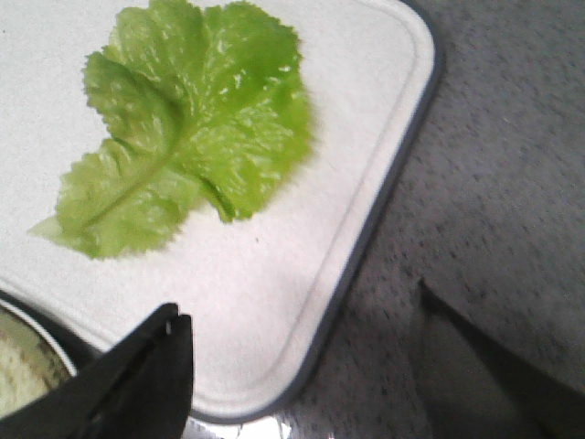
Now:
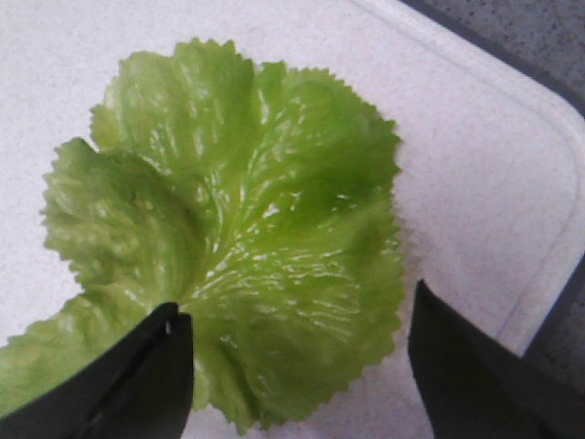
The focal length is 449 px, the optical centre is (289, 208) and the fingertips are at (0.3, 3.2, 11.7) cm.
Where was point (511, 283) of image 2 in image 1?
[380, 112]
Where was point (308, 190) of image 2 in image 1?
[244, 74]
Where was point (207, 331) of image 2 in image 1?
[192, 167]
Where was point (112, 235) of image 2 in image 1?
[125, 100]
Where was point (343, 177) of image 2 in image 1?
[265, 63]
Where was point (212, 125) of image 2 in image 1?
[178, 43]
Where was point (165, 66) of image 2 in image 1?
[145, 12]
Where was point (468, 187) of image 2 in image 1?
[347, 61]
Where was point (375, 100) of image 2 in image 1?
[279, 17]
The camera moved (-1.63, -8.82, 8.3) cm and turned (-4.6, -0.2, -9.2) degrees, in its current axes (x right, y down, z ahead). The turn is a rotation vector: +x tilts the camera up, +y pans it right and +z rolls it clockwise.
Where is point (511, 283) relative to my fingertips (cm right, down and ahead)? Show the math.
Same point in image 1: (380, 112)
Lens distortion: small
Corrected for the turn = (380, 112) rotated by (4.6, 0.2, 9.2) degrees = (401, 90)
Disparity in y = 90 - 283 = -193 px
Pixels from centre = 90 - 208 = -118 px
Depth = (focal length * move down - pixels from centre * move ahead) / disparity = (449 * (-8.82) - (-118) * 8.3) / (-193) = (-3960.18 - (-979.4)) / (-193) = -2980.78 / (-193) = 15.4 cm
Right of the camera = (x - centre x) * depth / focal length = (511 - 289) * 15.4 / 449 = 7.6 cm
Down from the camera = (y - centre y) * depth / focal length = (283 - 208) * 15.4 / 449 = 2.6 cm
From the fingertips = (right, down, depth) - fingertips = (7.6, 2.6, 15.4) - (0.3, 3.2, 11.7) = (7.3, -0.6, 3.7) cm
If I closed now, would that point be between the fingertips? no
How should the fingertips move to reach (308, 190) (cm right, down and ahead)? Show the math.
Same point in image 1: (244, 74)
Lens distortion: small
Corrected for the turn = (244, 74) rotated by (4.6, 0.2, 9.2) degrees = (270, 28)
Disparity in y = 28 - 190 = -162 px
Pixels from centre = 28 - 208 = -180 px
Depth = (focal length * move down - pixels from centre * move ahead) / disparity = (449 * (-8.82) - (-180) * 8.3) / (-162) = (-3960.18 - (-1494)) / (-162) = -2466.18 / (-162) = 15.2 cm
Right of the camera = (x - centre x) * depth / focal length = (308 - 289) * 15.2 / 449 = 0.6 cm
Down from the camera = (y - centre y) * depth / focal length = (190 - 208) * 15.2 / 449 = -0.6 cm
From the fingertips = (right, down, depth) - fingertips = (0.6, -0.6, 15.2) - (0.3, 3.2, 11.7) = (0.3, -3.8, 3.5) cm
If I closed now, would that point be between the fingertips? no
